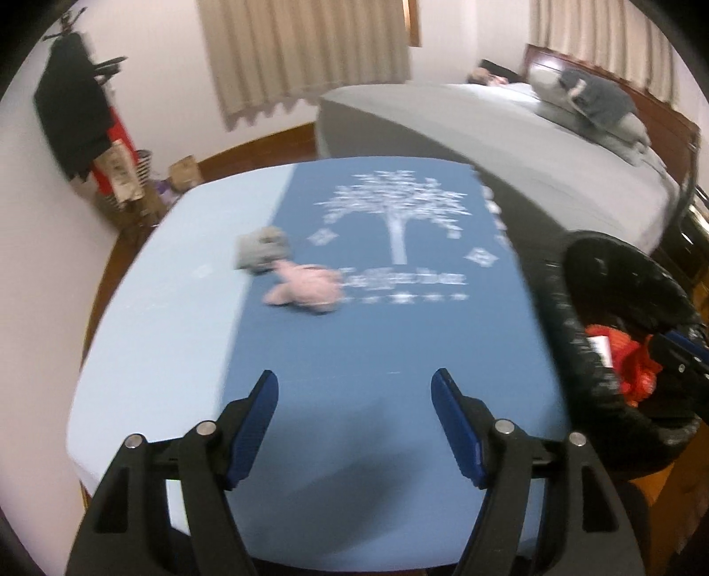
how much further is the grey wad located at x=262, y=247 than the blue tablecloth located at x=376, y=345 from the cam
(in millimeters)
45mm
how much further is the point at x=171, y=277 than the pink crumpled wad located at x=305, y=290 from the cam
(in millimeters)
81mm
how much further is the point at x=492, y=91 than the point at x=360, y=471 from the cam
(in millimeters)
1158mm
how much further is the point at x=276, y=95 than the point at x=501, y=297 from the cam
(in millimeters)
1258mm
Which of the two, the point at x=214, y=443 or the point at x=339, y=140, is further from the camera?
the point at x=339, y=140
